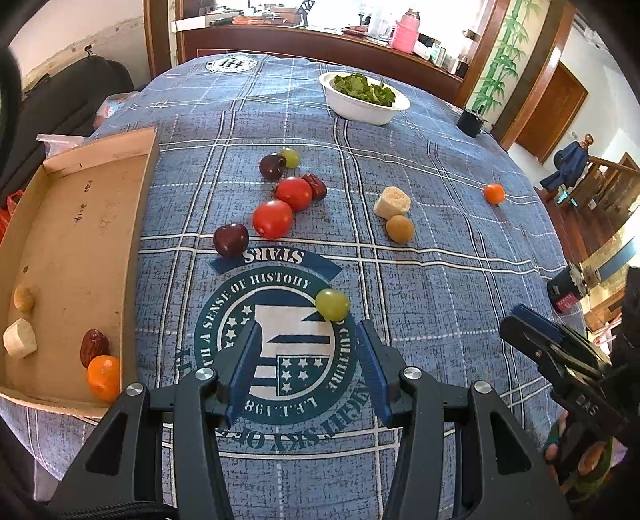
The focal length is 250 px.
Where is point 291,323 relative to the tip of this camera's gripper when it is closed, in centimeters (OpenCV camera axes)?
(-1.2, 1.0, 4.7)

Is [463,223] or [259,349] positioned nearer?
[259,349]

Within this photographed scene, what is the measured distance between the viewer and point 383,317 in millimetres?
189

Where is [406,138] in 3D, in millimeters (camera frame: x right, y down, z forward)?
(153, -193, 327)

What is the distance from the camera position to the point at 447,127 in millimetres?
427

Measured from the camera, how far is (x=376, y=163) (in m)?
0.291

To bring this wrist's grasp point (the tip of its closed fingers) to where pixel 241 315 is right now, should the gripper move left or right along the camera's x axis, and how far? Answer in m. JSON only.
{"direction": "left", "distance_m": 0.049}

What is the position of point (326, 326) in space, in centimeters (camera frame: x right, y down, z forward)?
(1.4, 4.8, 18.0)

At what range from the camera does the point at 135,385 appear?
0.206 ft

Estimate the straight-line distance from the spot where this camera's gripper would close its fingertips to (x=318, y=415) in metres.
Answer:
0.071

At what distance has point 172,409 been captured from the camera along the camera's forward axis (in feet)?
0.202

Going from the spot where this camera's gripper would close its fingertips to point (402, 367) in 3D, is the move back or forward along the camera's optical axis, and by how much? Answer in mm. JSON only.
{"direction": "back", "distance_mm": 51}

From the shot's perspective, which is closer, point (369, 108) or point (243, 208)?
point (243, 208)

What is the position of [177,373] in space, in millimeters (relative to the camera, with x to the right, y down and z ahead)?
(-92, 79, 143)

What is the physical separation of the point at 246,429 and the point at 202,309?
0.304 feet

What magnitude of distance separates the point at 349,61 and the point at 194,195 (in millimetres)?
770

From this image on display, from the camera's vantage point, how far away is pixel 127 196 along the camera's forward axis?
20.9cm

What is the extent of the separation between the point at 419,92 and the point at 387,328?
2.093 feet

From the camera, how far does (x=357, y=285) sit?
7.91 inches

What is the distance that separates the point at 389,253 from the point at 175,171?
9.78 inches

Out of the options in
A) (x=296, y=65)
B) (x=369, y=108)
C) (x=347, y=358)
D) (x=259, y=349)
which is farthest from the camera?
(x=296, y=65)

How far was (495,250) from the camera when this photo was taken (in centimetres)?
24.9

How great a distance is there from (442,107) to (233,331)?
68.4 centimetres

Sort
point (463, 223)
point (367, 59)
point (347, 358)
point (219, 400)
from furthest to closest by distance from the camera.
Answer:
1. point (367, 59)
2. point (463, 223)
3. point (347, 358)
4. point (219, 400)

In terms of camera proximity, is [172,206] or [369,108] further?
[369,108]

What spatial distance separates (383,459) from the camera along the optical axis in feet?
0.426

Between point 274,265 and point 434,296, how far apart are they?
0.479ft
